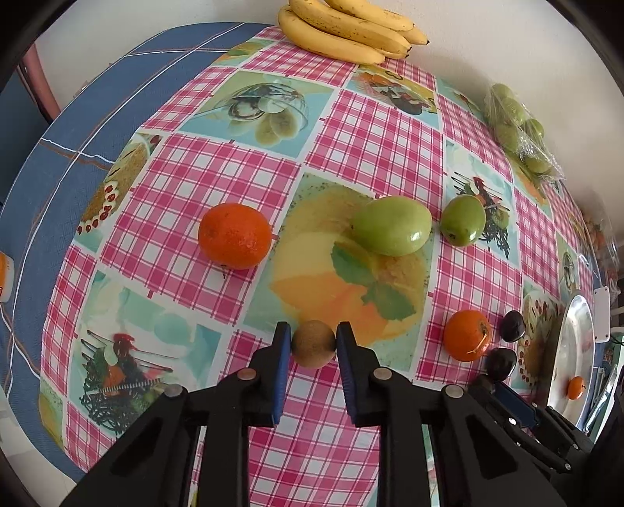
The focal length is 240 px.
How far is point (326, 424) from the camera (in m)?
0.126
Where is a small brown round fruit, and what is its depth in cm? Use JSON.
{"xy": [312, 349], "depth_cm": 11.6}
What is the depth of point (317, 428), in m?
0.125
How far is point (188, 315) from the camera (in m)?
0.131
